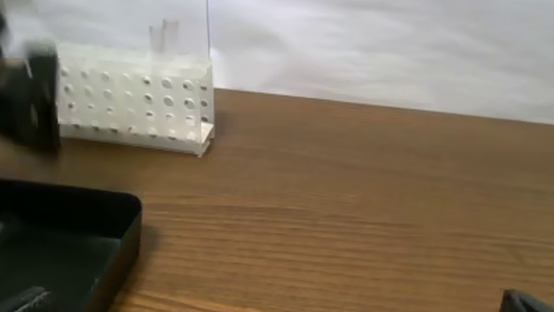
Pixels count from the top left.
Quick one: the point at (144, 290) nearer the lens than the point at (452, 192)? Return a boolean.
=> True
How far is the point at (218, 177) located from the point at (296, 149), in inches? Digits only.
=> 4.1
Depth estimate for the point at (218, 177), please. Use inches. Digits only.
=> 18.2
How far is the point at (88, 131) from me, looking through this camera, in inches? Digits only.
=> 20.0
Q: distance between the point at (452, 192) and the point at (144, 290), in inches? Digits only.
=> 12.3
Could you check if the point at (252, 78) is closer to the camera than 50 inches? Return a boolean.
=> True
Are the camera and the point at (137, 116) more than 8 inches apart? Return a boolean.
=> True
